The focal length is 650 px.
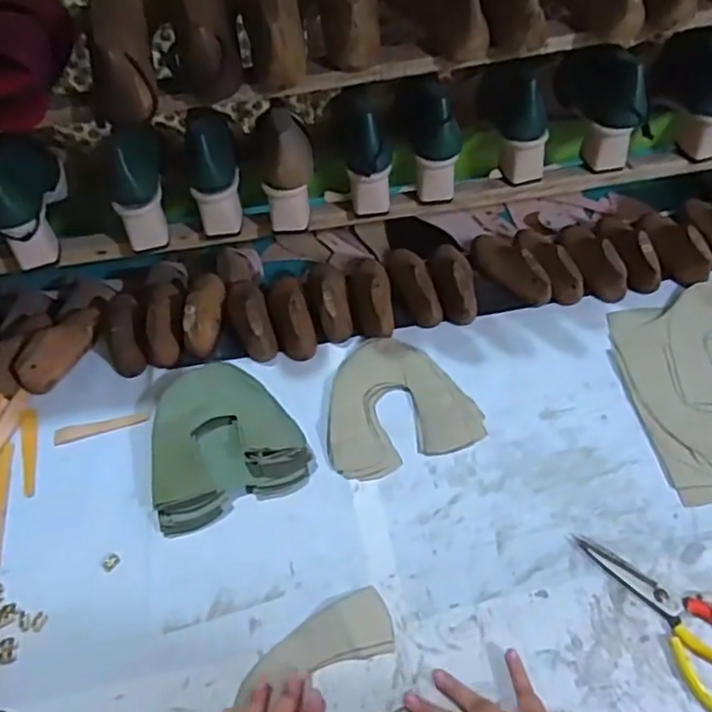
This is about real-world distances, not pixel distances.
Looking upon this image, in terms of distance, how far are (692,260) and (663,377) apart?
17.7 centimetres

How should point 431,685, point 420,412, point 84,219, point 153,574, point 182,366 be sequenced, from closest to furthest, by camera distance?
point 431,685 < point 153,574 < point 420,412 < point 182,366 < point 84,219

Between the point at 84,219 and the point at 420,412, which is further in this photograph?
the point at 84,219

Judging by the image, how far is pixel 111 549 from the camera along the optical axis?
68.5cm

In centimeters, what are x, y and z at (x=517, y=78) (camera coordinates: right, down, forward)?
(19.2, -32.9, 76.8)

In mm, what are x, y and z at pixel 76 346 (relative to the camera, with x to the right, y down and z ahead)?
(-364, -13, 844)

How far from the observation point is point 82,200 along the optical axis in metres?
1.137

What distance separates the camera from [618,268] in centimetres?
80.8

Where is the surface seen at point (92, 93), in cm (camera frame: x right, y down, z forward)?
(-26.1, -26.0, 64.0)

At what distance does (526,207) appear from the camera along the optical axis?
46.07 inches

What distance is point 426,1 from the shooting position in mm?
672

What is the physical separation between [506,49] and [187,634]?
665 millimetres

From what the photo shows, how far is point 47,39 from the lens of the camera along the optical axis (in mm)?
666

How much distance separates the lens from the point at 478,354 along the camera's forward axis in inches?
31.74

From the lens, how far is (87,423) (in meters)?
0.794

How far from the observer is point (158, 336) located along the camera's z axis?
811mm

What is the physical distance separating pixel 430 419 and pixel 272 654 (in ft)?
0.981

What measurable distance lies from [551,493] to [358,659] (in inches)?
10.28

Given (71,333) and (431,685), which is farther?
(71,333)

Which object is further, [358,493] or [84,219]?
[84,219]

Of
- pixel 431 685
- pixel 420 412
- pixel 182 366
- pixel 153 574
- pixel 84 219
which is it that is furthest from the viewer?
pixel 84 219

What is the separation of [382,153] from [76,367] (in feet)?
1.562

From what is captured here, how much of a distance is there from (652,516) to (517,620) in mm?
180
